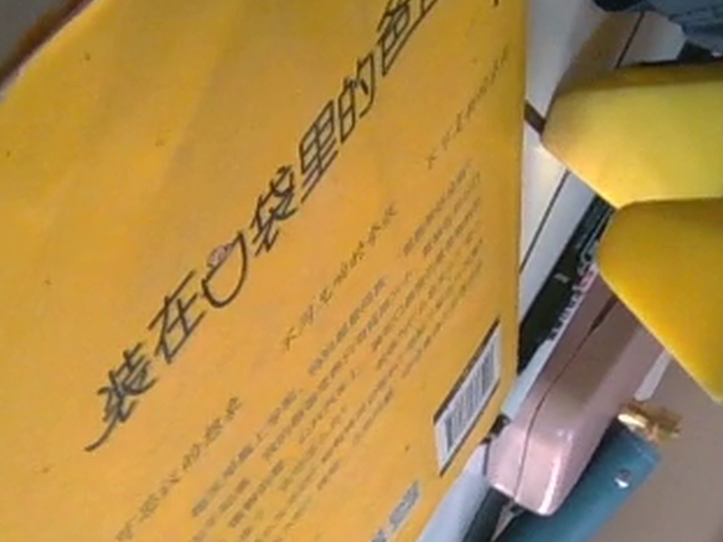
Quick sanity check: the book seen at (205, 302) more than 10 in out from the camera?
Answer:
no
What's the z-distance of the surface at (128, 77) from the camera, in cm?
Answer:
8.8
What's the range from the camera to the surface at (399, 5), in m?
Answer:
0.127
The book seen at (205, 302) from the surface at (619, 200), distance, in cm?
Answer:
16.4
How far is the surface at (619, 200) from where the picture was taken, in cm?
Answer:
25.2
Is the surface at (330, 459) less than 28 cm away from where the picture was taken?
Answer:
yes
